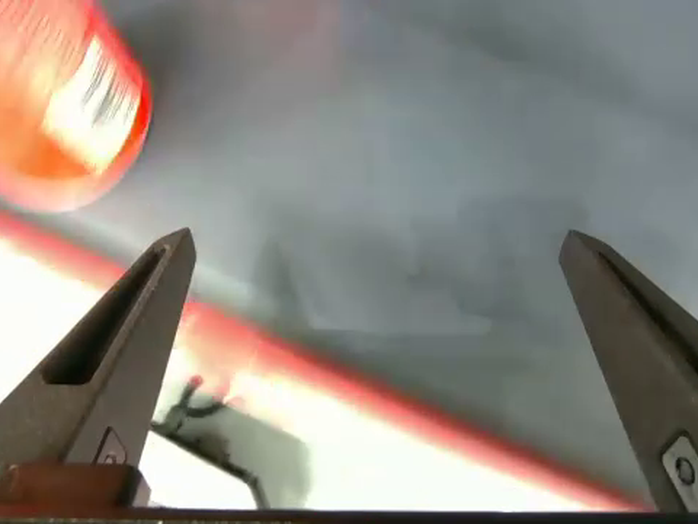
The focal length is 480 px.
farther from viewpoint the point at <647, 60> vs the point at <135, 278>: The point at <647, 60>.
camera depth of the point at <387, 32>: 20.1 centimetres.
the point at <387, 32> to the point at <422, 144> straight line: 5.4 centimetres.
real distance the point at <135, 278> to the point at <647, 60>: 21.7 centimetres.
